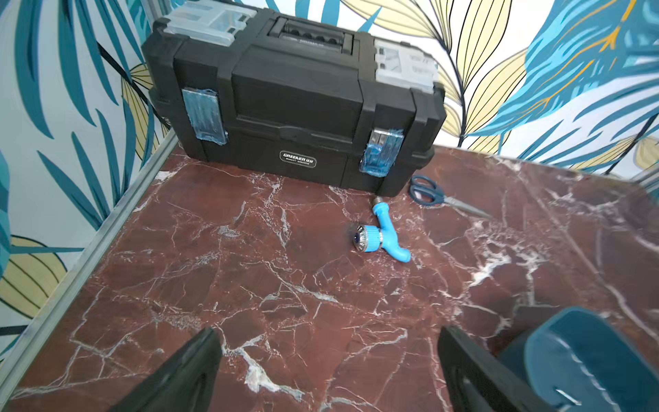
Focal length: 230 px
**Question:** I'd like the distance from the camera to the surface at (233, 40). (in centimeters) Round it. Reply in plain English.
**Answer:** 30 cm or so.

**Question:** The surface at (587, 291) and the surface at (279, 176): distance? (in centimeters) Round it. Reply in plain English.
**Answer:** Around 56 cm.

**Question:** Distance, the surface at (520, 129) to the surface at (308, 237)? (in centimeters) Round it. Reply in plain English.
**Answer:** Roughly 57 cm in a straight line.

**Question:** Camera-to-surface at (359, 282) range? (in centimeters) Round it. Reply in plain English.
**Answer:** Somewhere near 34 cm.

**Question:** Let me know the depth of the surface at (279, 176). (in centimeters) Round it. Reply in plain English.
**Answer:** About 42 cm from the camera.

